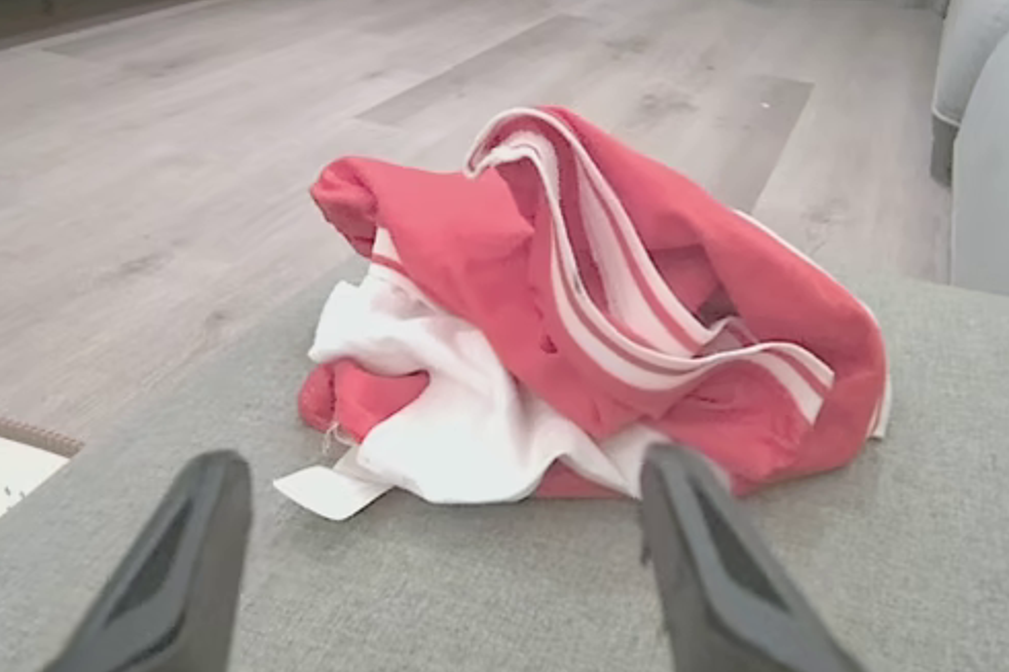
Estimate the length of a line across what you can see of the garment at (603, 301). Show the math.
Real size ≈ 16.4 cm
Edges: (322, 317), (843, 288)
Size in the image = √((843 - 322)² + (317 - 288)²) = 522 px
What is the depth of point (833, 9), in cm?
324.8
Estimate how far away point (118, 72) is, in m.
1.96
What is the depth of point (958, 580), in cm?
27.8
